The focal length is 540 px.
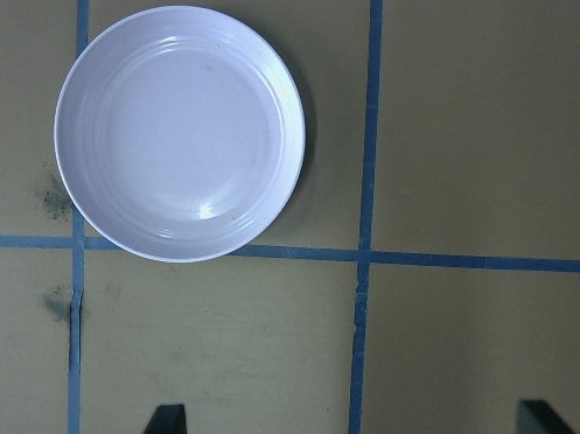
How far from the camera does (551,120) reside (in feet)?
1.366

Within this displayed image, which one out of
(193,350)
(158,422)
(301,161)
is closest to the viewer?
(158,422)

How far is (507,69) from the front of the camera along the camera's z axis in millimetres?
418

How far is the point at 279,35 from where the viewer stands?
433 millimetres

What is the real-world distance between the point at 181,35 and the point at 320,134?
0.440ft

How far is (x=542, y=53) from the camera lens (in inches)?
16.32

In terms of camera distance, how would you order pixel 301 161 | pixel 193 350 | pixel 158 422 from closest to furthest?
pixel 158 422, pixel 301 161, pixel 193 350

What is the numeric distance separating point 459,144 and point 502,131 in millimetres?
35

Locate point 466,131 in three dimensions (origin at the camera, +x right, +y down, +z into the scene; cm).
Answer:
(14.0, -6.8, 42.3)

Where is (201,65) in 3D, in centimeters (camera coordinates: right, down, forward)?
(-7.1, -12.1, 43.5)

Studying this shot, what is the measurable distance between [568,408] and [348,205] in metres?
0.242

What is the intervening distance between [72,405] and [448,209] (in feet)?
1.166

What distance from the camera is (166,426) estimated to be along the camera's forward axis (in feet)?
0.432

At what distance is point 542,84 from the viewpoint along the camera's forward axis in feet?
1.364

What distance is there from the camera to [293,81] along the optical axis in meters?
0.409

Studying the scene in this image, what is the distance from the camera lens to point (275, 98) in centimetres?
42.8

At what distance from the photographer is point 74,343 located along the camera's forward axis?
0.462m

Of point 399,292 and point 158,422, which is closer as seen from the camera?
point 158,422

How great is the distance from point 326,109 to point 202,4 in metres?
0.131

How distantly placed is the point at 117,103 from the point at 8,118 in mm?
97

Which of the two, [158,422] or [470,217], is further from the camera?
[470,217]

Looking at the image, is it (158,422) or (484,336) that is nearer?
(158,422)

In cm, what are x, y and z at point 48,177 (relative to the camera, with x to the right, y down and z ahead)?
(-20.1, -3.3, 45.6)
